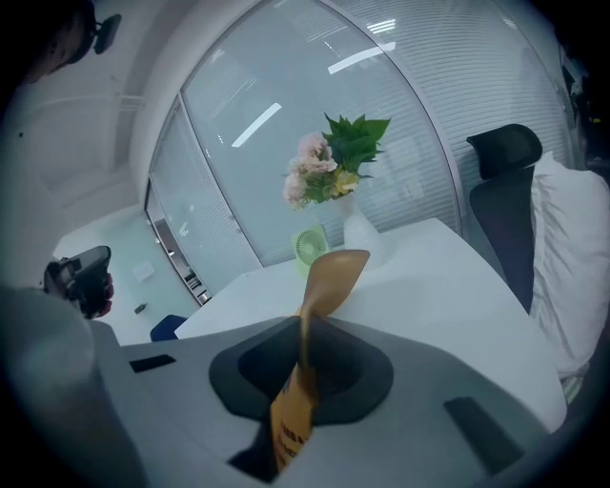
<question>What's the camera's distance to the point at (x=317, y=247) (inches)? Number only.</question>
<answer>17.1</answer>
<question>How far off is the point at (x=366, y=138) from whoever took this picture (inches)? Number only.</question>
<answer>8.9</answer>
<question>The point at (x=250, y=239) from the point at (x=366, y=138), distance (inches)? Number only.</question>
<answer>31.3</answer>
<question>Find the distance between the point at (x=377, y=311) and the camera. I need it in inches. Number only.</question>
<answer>9.2</answer>
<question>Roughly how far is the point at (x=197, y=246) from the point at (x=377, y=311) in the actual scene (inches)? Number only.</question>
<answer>56.8</answer>
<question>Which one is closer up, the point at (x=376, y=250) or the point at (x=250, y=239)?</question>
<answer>point at (x=376, y=250)</answer>
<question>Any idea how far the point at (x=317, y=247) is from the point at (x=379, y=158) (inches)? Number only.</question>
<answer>15.7</answer>
